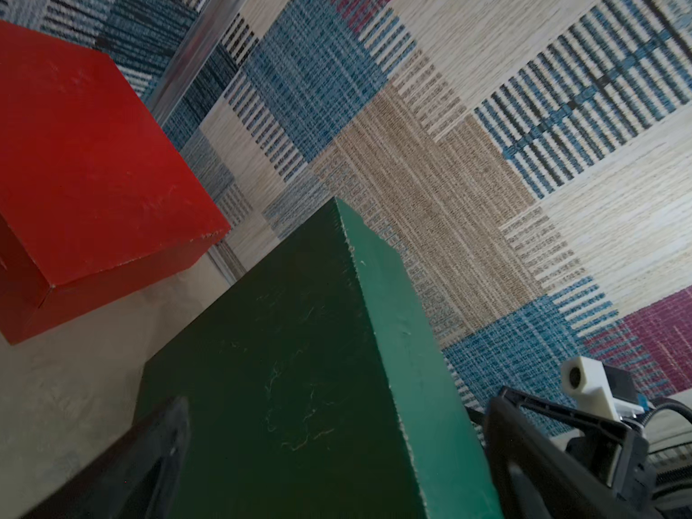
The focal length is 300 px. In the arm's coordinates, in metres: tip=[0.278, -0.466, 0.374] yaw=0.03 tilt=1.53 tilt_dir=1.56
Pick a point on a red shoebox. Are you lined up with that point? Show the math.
Red shoebox: at (70, 210)
Where the gripper would land, going straight down: below the picture
Offset right in the picture ≈ -0.165 m
Offset up in the picture ≈ 0.224 m
Picture right, in the arm's axes = (cos(yaw), sin(yaw)) = (cos(0.03), sin(0.03)) = (1.000, 0.030)
Picture up, in the arm's axes = (-sin(yaw), cos(yaw)) = (-0.030, 1.000)
Move = offset right × picture right + offset up × picture up = -0.165 × (1.000, 0.030) + 0.224 × (-0.030, 1.000) = (-0.172, 0.219) m
Goal = tip + move = (0.278, -0.466) + (-0.172, 0.219) = (0.106, -0.247) m
Length of the move = √((-0.172)² + 0.219²) = 0.278 m
Lined up (within 0.02 m)? 0.278 ≥ 0.02, so no
